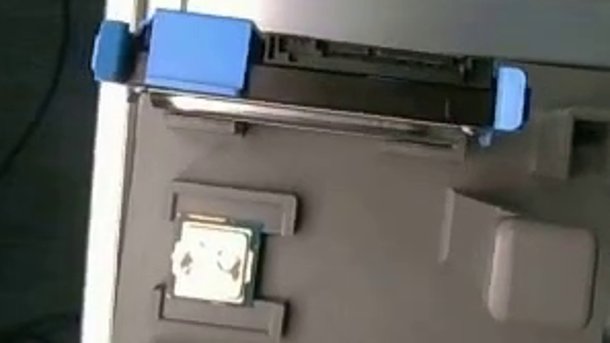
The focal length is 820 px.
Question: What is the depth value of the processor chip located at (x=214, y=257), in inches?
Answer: Close to 13.8 inches.

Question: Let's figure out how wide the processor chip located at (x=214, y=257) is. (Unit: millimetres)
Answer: About 36 millimetres, judging by the image.

